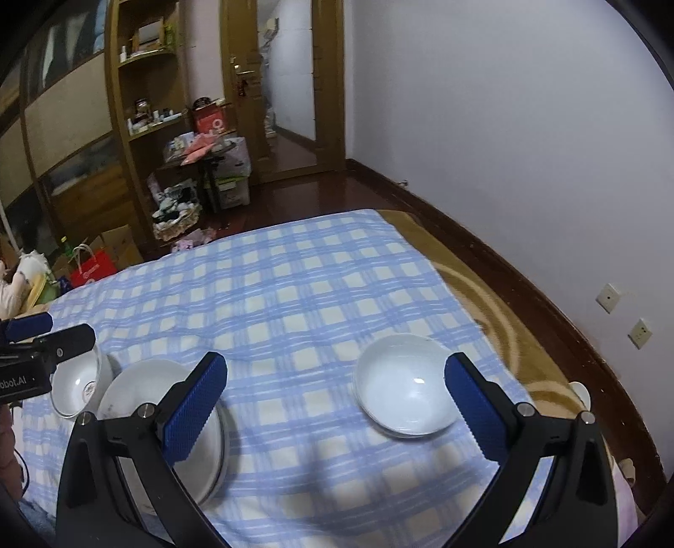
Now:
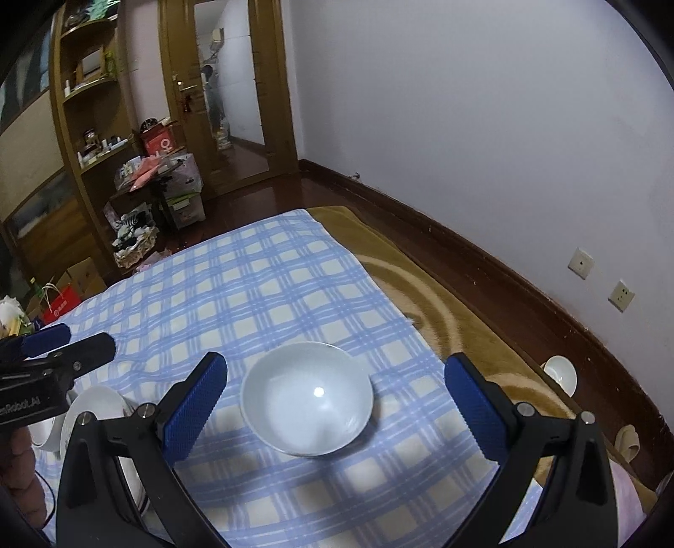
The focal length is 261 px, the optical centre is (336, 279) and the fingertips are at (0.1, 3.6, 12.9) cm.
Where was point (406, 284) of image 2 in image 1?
[473, 294]
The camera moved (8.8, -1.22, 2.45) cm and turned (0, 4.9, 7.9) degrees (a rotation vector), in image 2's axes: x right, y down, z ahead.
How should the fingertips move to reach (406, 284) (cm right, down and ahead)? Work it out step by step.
Same point in image 1: (473, 294)
Lens distortion: too large to triangulate
Depth ≈ 36.8 cm
Right of the camera ≈ 10.2 cm
Down from the camera ≈ 0.7 cm
Offset = (right, down, depth) - fingertips = (10.2, 0.7, 36.8) - (0.1, 3.6, 12.9) = (10.1, -2.9, 23.9) cm
Between the fingers? no
